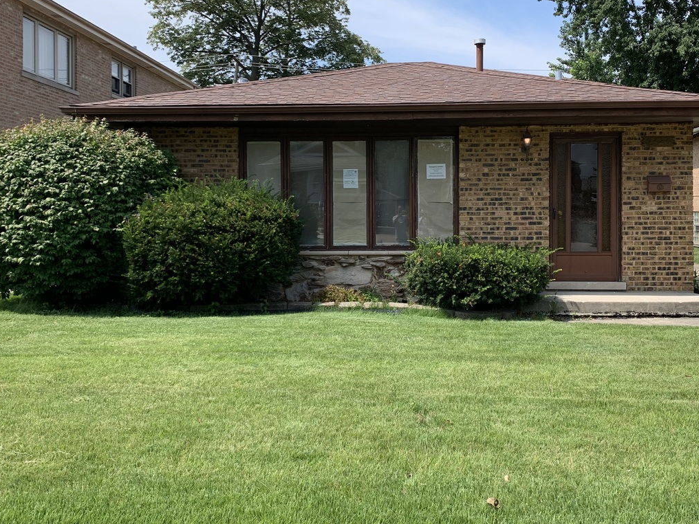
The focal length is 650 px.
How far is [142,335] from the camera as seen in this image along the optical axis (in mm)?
6831

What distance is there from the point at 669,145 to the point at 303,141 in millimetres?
5286

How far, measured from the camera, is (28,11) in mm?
15563

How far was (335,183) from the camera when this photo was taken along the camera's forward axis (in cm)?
964

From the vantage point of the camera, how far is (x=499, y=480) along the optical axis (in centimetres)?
322

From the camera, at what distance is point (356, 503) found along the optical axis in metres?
3.00

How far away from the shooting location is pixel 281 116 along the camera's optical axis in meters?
9.00

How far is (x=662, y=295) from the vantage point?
28.7ft

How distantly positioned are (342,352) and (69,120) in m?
5.98

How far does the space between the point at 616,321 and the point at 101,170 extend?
6.78 meters

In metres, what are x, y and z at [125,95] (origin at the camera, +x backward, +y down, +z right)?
(-20.49, -5.27, -7.04)

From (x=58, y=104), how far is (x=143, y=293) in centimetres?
1058

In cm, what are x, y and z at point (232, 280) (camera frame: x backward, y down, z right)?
(-837, 22, -149)

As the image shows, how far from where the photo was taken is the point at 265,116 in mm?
9030

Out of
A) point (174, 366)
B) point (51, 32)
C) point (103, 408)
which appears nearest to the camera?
point (103, 408)

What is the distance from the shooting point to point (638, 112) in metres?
8.45

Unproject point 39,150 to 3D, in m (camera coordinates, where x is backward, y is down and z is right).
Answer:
(-8.44, -1.43, -3.96)

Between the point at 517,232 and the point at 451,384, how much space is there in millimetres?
4789

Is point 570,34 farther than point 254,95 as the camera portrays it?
Yes

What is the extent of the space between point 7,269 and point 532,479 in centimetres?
732

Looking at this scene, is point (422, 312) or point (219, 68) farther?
point (219, 68)

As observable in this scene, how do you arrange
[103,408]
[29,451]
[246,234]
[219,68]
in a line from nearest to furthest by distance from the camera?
[29,451], [103,408], [246,234], [219,68]

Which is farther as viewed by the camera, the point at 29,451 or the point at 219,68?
the point at 219,68
